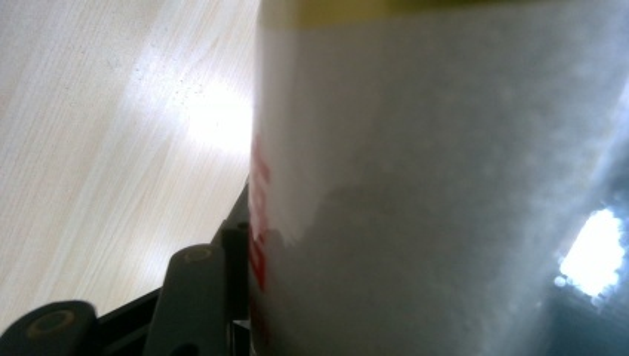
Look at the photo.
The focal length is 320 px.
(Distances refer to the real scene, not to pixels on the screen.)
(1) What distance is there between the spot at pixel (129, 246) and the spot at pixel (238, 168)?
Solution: about 7.8 inches
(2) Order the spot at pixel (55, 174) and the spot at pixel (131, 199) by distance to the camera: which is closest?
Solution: the spot at pixel (55, 174)
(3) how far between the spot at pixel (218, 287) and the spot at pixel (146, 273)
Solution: about 11.3 inches
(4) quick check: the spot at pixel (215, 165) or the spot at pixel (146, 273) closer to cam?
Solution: the spot at pixel (146, 273)
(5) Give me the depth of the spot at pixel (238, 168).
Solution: about 17.2 inches
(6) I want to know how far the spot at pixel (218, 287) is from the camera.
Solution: about 2.5 inches
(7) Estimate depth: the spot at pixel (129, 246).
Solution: about 10.2 inches
